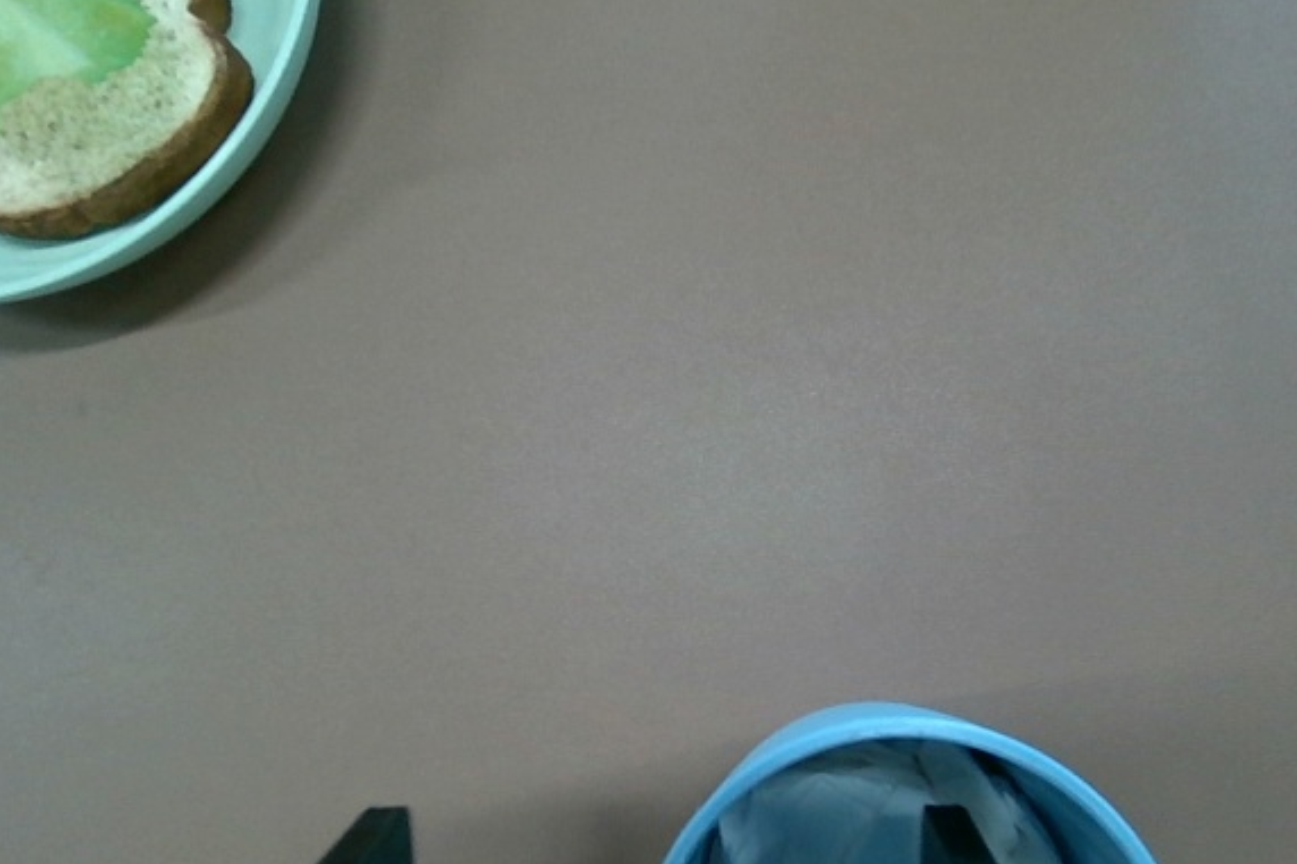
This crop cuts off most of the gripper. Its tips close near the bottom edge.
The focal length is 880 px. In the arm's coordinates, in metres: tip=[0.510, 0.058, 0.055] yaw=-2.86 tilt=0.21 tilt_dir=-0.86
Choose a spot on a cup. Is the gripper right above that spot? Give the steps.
Cup: pixel (899, 749)
Going straight down, the gripper lands at: (706, 760)
Offset right in the image ≈ 0.045 m
Offset up in the image ≈ 0.012 m
Image right, in the arm's axes = (cos(yaw), sin(yaw)) = (cos(-2.86), sin(-2.86)) = (-0.961, -0.278)
Image up, in the arm's axes = (-sin(yaw), cos(yaw)) = (0.278, -0.961)
Move = offset right * image right + offset up * image up = 0.045 * (-0.961, -0.278) + 0.012 * (0.278, -0.961) = (-0.040, -0.024) m
Target = tip + move = (0.510, 0.058) + (-0.040, -0.024) = (0.470, 0.034) m
Distance to move = sqrt((-0.040)^2 + (-0.024)^2) = 0.047 m
Lined up (within 0.02 m)? 0.047 >= 0.02, so no
